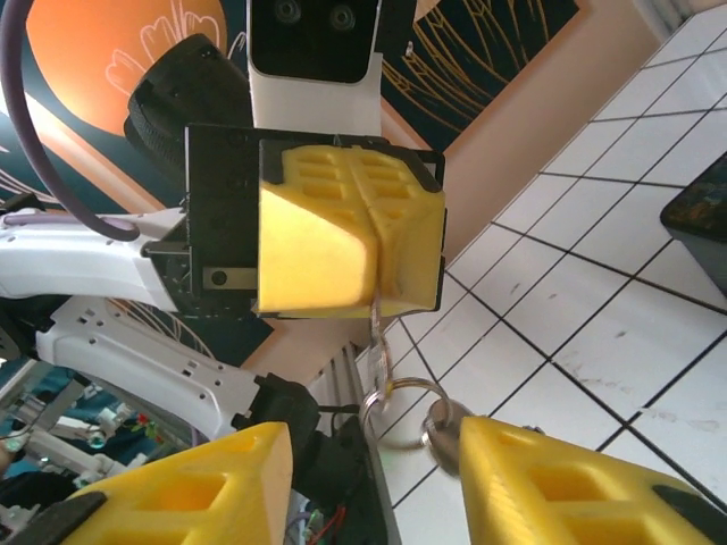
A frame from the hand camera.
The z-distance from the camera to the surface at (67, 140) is 0.636 m.
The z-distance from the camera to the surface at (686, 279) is 0.338 m.
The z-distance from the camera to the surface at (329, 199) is 0.114 m.
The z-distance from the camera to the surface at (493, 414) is 0.400 m.
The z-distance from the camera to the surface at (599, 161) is 0.553 m.
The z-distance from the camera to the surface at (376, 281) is 0.099 m.
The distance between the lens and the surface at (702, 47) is 0.551 m.
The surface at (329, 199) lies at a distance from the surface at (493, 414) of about 0.343 m.
